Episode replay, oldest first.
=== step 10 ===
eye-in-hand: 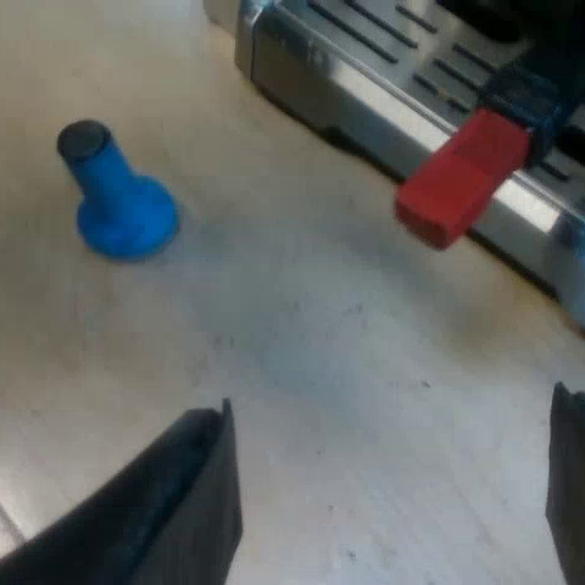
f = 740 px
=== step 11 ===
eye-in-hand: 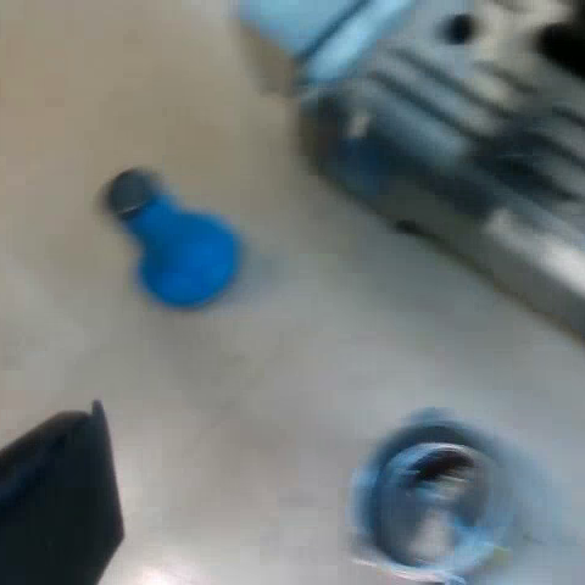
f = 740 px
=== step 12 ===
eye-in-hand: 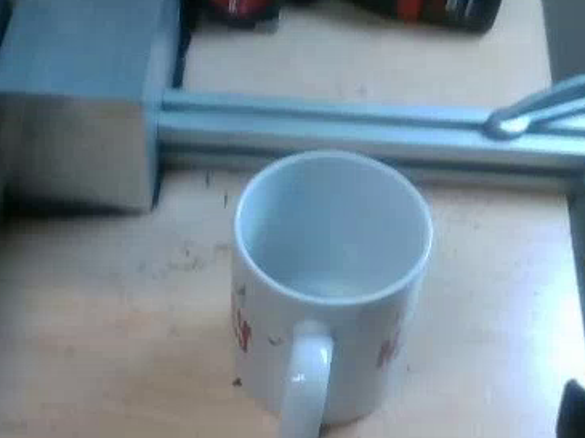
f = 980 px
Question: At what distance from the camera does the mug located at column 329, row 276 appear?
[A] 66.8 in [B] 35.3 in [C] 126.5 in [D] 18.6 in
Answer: [D] 18.6 in

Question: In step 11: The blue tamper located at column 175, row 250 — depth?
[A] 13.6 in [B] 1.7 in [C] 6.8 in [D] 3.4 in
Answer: [A] 13.6 in

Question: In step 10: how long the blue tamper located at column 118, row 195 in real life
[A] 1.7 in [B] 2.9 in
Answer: [B] 2.9 in

